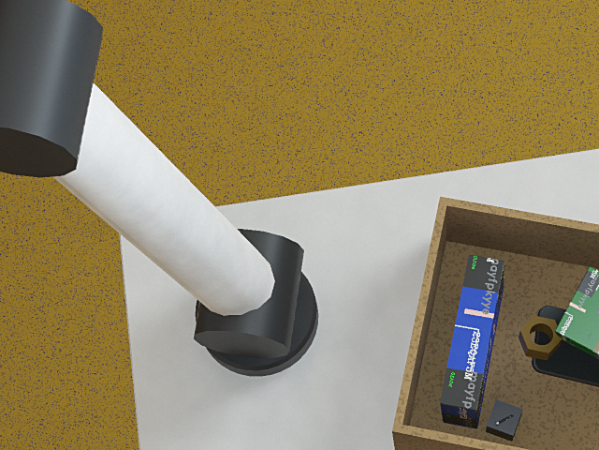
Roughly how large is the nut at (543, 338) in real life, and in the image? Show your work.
True span: about 4.3 cm
Edges: (520, 333), (561, 342)
Span in pixels = sqrt((561 - 520)^2 + (342 - 333)^2) = 42 px
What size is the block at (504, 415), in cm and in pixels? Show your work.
True span: about 3.6 cm
Edges: (498, 436), (509, 404)
Span in pixels = sqrt((509 - 498)^2 + (436 - 404)^2) = 34 px
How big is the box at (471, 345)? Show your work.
True span: about 18.4 cm
Edges: (456, 425), (488, 258)
Span in pixels = sqrt((488 - 456)^2 + (425 - 258)^2) = 170 px
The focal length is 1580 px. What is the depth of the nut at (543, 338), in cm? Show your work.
Distance = focal length * true span / span in pixels = 1580 * 4.3 / 42 = 161.8 cm
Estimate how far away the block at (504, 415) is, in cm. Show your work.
Distance = focal length * true span / span in pixels = 1580 * 3.6 / 34 = 167.3 cm
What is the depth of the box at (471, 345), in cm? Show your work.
Distance = focal length * true span / span in pixels = 1580 * 18.4 / 170 = 171.0 cm
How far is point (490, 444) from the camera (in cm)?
160.0
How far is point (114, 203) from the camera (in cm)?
135.6
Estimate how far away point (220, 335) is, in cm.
165.8
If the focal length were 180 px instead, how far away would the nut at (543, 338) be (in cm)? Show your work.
Distance = focal length * true span / span in pixels = 180 * 4.3 / 42 = 18.4 cm
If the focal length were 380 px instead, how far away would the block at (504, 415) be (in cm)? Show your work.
Distance = focal length * true span / span in pixels = 380 * 3.6 / 34 = 40.2 cm
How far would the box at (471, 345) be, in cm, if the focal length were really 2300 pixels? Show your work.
Distance = focal length * true span / span in pixels = 2300 * 18.4 / 170 = 248.9 cm
